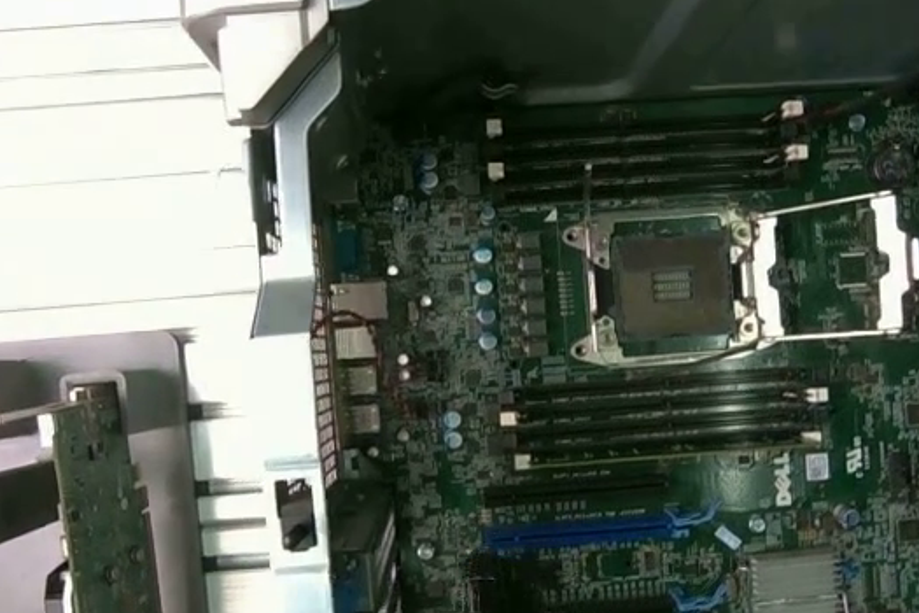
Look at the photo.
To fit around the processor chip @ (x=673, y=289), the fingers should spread 2 in.
